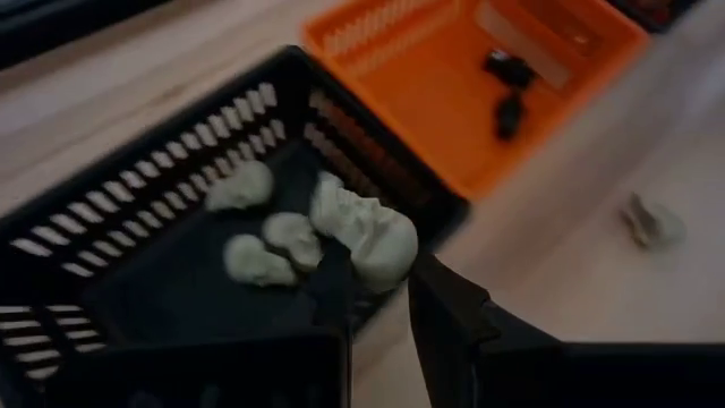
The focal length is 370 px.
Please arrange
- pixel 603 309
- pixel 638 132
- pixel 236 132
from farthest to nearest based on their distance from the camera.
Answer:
pixel 638 132
pixel 603 309
pixel 236 132

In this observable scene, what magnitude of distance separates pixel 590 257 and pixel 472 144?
0.306 feet

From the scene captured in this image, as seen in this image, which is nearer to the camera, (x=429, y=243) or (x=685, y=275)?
(x=429, y=243)

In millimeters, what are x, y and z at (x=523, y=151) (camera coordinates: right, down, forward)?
(69, -24, 159)

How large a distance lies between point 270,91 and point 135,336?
0.12m

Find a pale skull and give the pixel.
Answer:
[368, 231]

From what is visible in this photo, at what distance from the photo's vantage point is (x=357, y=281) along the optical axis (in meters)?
0.08

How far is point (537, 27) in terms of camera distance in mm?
231

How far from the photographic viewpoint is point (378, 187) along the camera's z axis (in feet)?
0.59

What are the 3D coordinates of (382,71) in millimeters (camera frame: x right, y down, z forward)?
(11, -86, 232)

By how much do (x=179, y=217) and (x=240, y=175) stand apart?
0.04 m

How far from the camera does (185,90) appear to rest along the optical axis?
21.7 cm

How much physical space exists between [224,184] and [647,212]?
23.9 cm

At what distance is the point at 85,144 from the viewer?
0.20 metres

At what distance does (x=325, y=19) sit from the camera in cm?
17.4

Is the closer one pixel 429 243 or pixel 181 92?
pixel 429 243

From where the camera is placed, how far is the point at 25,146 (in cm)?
19.2

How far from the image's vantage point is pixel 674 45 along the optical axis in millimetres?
288
